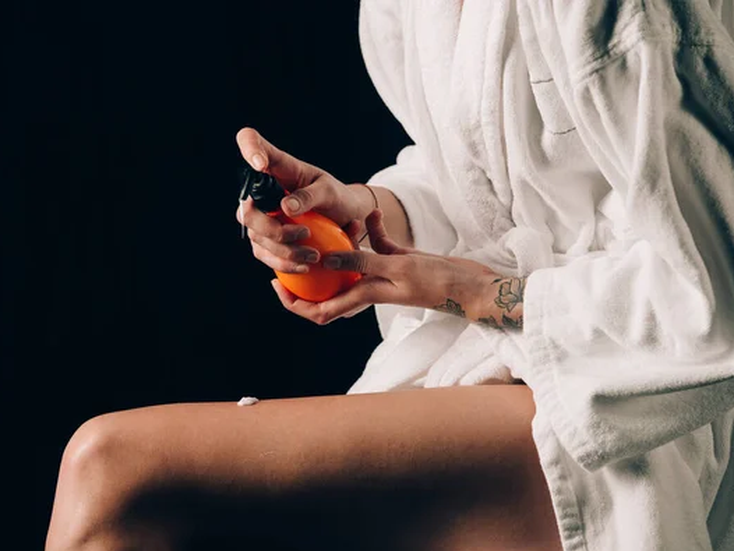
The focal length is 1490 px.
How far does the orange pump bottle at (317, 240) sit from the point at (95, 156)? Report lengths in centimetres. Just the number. 67.6
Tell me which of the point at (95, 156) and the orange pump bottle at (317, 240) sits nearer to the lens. orange pump bottle at (317, 240)
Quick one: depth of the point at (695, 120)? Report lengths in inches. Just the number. 46.0
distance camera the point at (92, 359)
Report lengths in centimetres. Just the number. 192.7
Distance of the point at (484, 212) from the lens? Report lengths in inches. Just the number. 57.2
